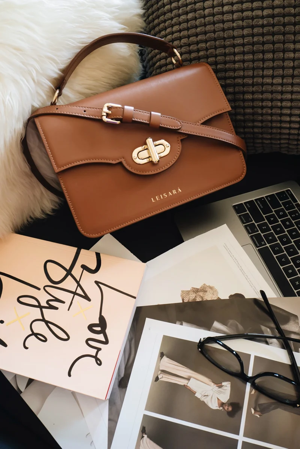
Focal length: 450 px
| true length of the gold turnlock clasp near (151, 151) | 5.2 cm. |
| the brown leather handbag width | 24.4 cm. |
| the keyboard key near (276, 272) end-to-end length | 7.9 cm. |
